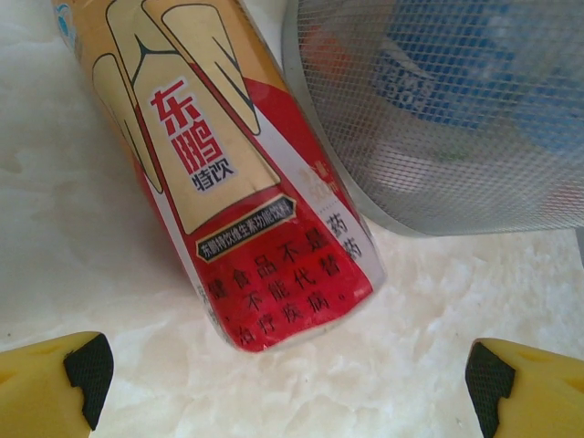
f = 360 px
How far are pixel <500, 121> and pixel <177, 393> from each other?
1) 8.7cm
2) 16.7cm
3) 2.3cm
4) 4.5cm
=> 2) 16.7cm
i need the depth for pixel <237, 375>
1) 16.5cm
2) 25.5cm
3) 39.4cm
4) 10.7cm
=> 1) 16.5cm
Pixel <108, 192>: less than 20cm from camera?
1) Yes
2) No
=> 1) Yes
